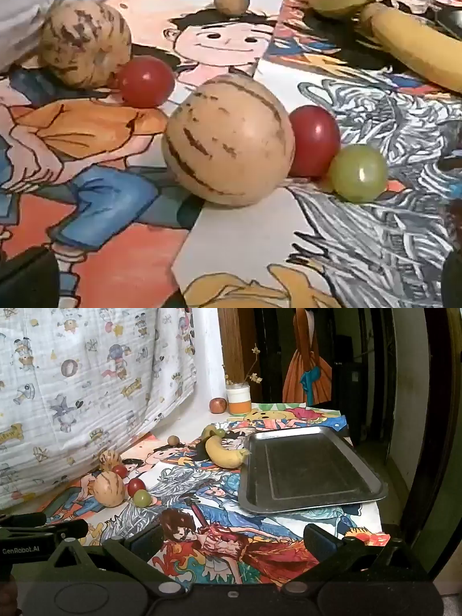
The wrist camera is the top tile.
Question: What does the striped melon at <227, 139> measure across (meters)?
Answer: Close to 0.05 meters.

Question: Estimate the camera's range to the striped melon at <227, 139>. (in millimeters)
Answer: Roughly 228 millimeters.

